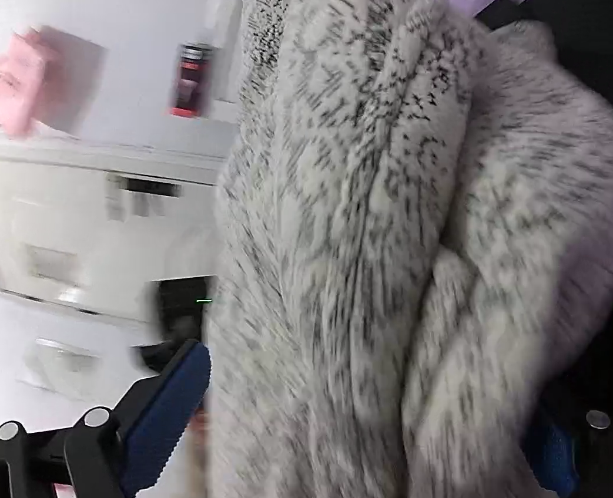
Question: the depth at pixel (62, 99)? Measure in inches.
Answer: approx. 52.4in

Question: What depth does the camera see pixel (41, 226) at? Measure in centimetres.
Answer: approx. 168.6cm

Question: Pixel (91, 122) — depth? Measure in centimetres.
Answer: approx. 142.3cm

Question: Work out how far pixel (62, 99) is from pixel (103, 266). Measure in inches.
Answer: approx. 37.6in

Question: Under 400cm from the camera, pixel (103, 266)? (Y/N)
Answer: Y

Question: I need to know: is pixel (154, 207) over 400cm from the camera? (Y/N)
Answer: N

